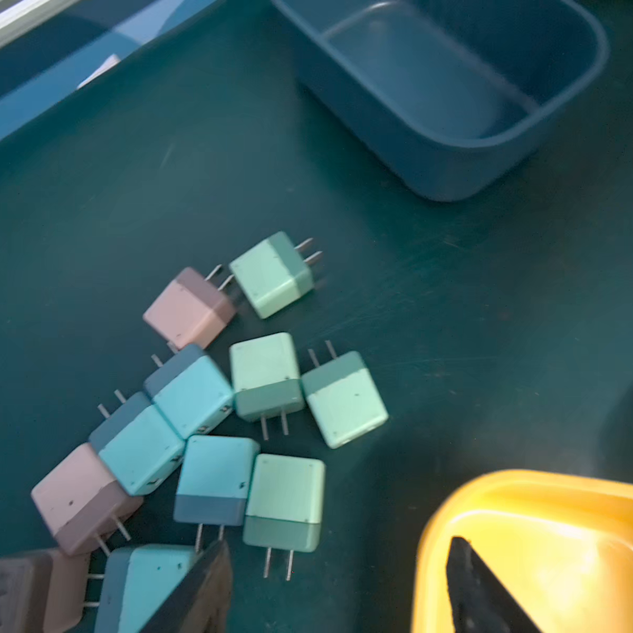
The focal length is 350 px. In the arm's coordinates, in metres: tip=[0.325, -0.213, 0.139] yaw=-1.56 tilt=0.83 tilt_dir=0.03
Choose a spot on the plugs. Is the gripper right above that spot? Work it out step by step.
Plugs: at (191, 391)
Spot straight below the gripper: (346, 506)
Gap right in the picture ≈ -0.091 m
Gap up in the picture ≈ 0.061 m
Picture right, in the arm's axes = (cos(yaw), sin(yaw)) = (cos(-1.56), sin(-1.56)) = (0.011, -1.000)
Picture up, in the arm's axes = (-sin(yaw), cos(yaw)) = (1.000, 0.011)
Move = gap right * picture right + gap up * picture up = -0.091 * (0.011, -1.000) + 0.061 * (1.000, 0.011) = (0.060, 0.092) m
Goal = tip + move = (0.325, -0.213) + (0.060, 0.092) = (0.385, -0.121) m
Length of the move = sqrt(0.060^2 + 0.092^2) = 0.110 m
Lined up (within 0.02 m)? 0.110 >= 0.02, so no
